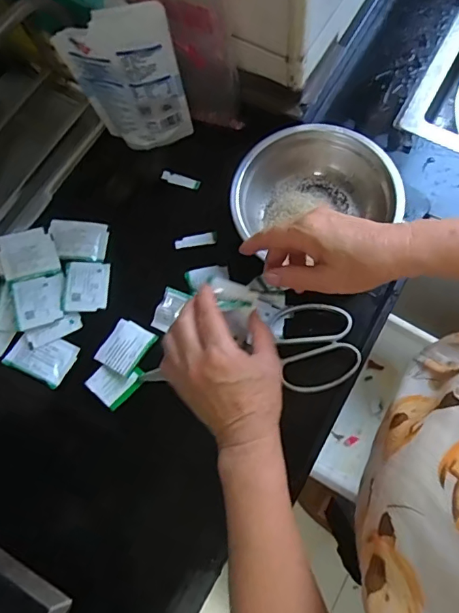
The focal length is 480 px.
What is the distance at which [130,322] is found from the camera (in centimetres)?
54.2

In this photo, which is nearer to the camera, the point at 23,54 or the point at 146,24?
the point at 146,24

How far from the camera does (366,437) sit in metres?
0.653

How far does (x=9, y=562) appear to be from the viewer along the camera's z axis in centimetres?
48.3

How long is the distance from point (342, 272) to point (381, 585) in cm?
21.6

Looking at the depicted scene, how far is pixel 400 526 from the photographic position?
26.0 cm

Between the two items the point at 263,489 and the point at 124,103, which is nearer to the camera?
the point at 263,489

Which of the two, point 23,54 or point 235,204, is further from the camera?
point 23,54

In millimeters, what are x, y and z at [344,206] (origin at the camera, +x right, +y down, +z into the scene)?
(138, -120, 563)

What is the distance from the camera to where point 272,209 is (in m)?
0.567

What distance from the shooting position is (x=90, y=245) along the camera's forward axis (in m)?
0.576

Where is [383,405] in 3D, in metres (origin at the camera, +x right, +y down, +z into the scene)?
(0.215, 0.137, 0.660)

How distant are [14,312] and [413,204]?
0.471 m

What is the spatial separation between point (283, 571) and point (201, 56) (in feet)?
1.627

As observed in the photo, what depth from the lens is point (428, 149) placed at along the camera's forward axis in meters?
0.576

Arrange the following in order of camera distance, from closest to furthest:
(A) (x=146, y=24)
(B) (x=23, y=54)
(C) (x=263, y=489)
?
(C) (x=263, y=489) < (A) (x=146, y=24) < (B) (x=23, y=54)

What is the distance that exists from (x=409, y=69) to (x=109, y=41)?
389mm

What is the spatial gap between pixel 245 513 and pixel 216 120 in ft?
1.493

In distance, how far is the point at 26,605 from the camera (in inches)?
18.25

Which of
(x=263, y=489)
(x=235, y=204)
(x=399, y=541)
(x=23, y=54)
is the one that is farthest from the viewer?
(x=23, y=54)

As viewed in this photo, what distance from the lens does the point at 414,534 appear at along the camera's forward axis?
250 mm

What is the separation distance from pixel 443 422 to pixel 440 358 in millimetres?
109

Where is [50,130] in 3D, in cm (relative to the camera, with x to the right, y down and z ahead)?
(-21.6, -21.5, 59.7)
